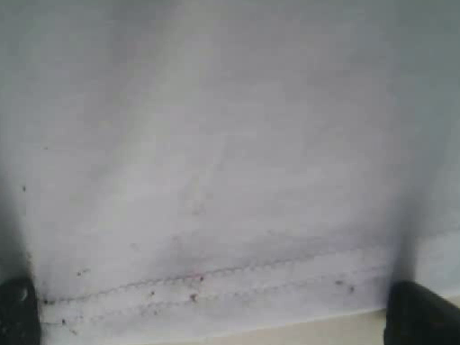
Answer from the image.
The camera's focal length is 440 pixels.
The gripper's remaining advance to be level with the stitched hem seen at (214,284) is 0.3 in.
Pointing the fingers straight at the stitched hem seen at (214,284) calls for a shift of 0.0 in right and 0.1 in up.
